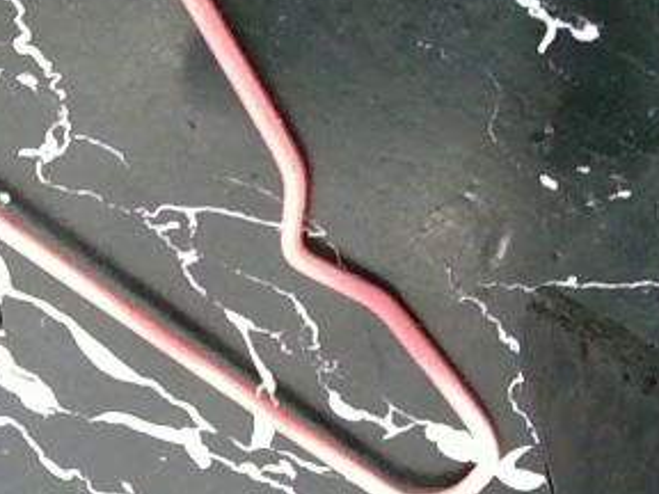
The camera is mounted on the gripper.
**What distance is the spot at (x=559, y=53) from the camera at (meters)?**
0.158 m

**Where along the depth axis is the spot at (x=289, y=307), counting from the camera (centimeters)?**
20.1 cm

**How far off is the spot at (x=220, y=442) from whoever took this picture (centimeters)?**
22.8 cm

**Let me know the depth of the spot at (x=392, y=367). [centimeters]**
20.4 cm

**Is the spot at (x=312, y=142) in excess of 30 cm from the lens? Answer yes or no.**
no

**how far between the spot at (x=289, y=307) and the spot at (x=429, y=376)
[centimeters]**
3.4 cm

